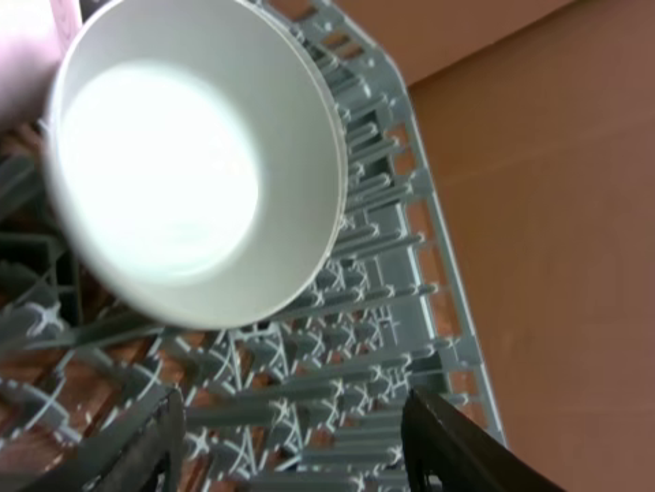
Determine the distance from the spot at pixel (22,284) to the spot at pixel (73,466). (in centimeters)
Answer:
about 17.6 cm
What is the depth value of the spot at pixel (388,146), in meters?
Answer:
about 0.486 m
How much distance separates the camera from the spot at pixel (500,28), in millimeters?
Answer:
about 683 mm
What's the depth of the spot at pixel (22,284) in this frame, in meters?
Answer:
about 0.196 m
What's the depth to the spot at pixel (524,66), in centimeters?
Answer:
about 72.3 cm
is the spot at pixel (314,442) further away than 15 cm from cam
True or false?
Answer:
true
